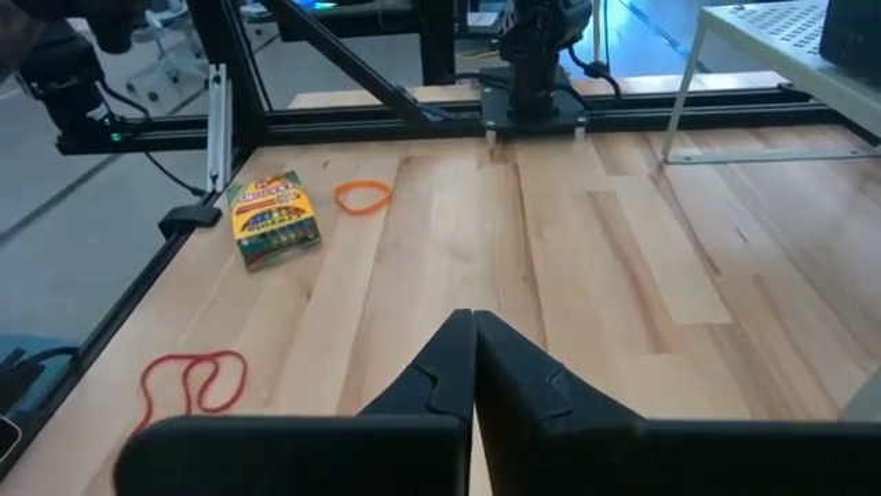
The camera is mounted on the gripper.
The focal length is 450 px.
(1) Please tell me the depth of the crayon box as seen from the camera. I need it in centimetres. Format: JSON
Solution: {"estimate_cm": 42.6}
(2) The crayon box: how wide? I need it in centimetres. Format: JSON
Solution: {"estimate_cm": 7.2}
